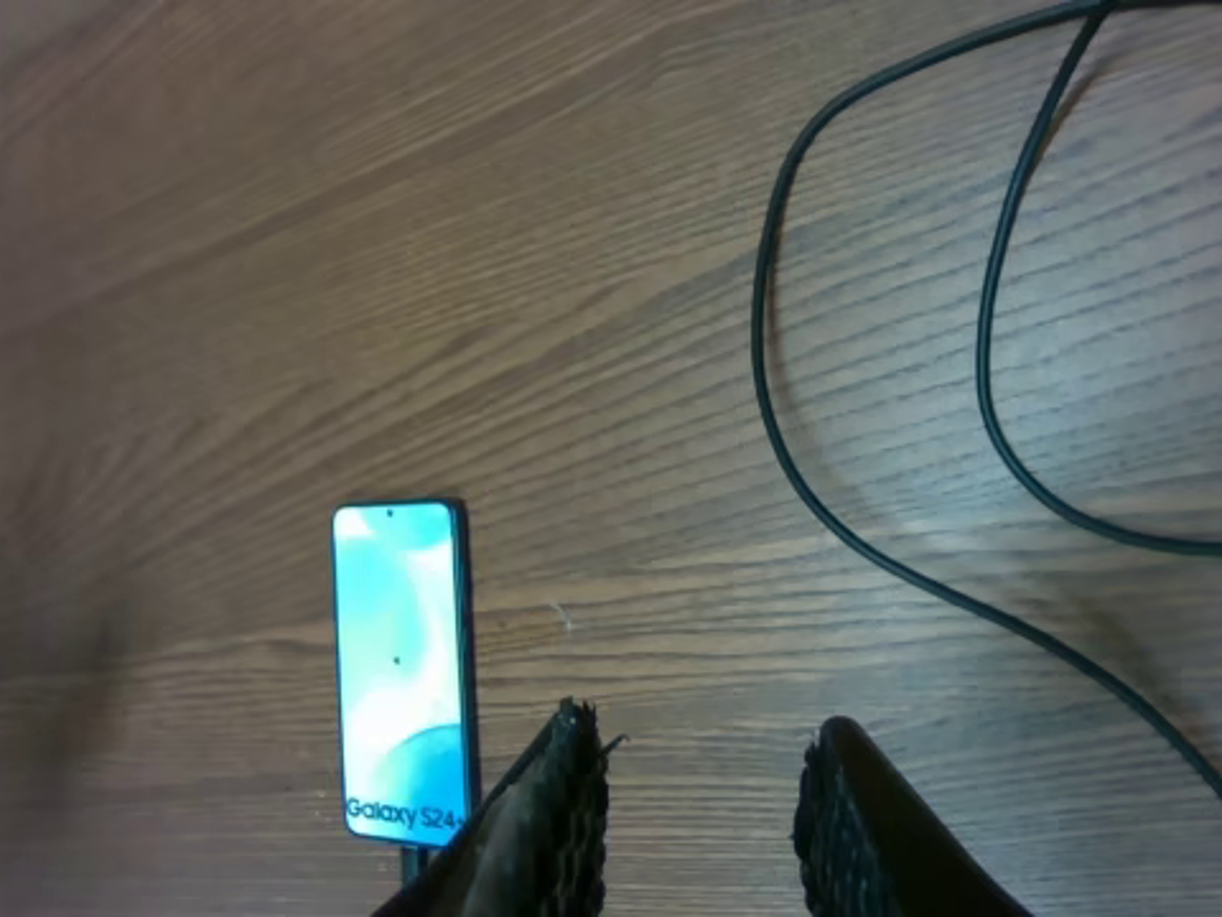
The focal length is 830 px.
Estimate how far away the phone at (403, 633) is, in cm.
37.7
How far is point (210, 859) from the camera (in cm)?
43.1
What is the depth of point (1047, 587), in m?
0.289
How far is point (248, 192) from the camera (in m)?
0.434
